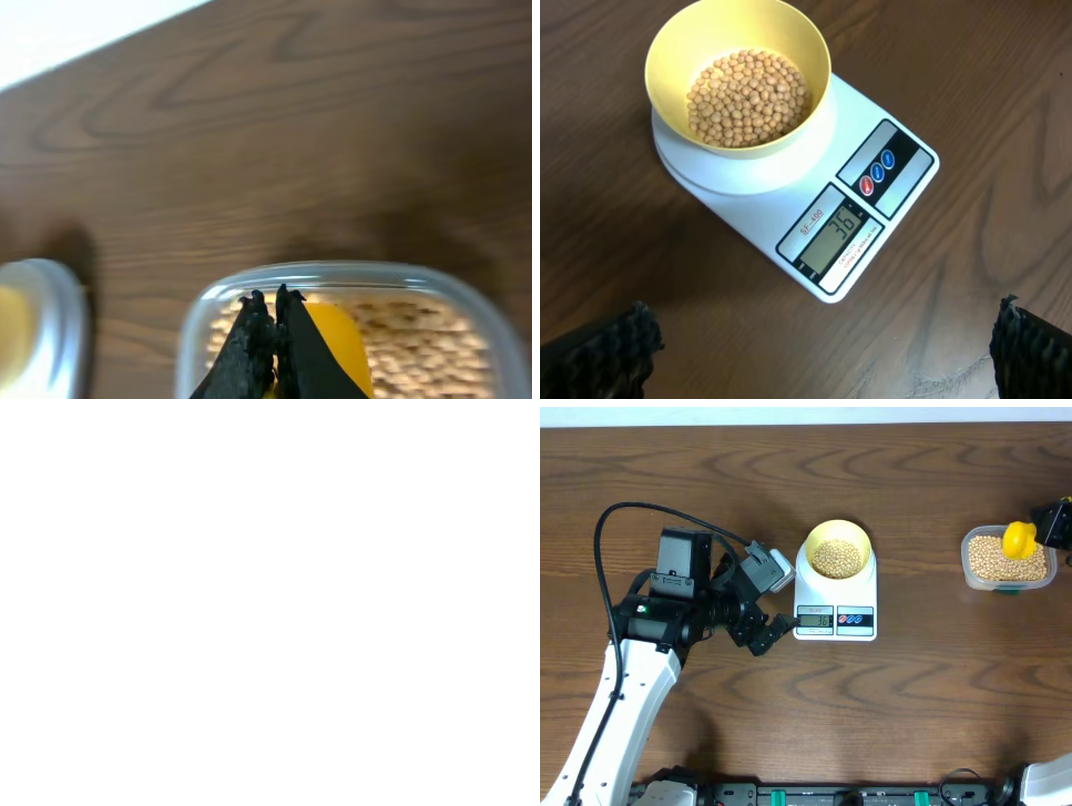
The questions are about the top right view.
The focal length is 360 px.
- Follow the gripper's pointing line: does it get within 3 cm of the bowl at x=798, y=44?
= Nope
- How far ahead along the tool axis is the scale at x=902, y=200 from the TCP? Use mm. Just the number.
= 187
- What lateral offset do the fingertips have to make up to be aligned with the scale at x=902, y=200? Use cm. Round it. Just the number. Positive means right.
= 6
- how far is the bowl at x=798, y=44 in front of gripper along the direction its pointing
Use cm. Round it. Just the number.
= 22
